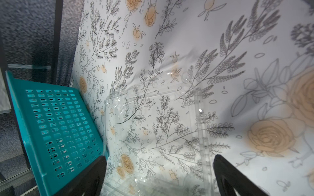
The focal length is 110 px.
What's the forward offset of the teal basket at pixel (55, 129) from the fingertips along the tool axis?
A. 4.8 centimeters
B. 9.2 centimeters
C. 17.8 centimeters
B
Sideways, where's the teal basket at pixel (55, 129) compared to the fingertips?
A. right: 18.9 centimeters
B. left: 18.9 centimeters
B
